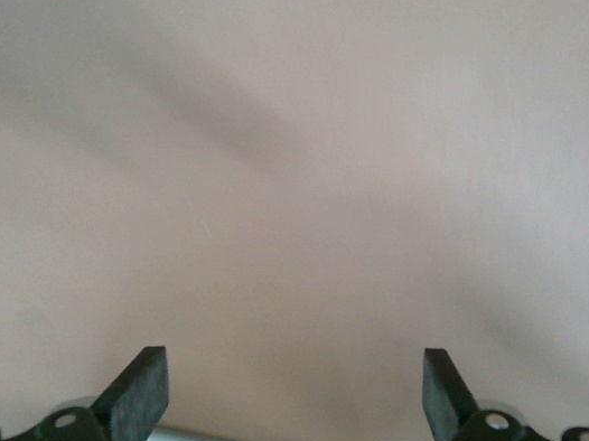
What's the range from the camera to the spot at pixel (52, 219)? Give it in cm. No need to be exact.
The camera sees the spot at pixel (52, 219) at a depth of 35 cm.
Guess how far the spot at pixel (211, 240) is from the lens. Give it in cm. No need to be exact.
The spot at pixel (211, 240) has a depth from the camera of 35 cm.
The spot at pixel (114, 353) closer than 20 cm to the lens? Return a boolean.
False
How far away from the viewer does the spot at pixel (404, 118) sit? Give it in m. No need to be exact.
The spot at pixel (404, 118) lies at roughly 0.30 m from the camera.
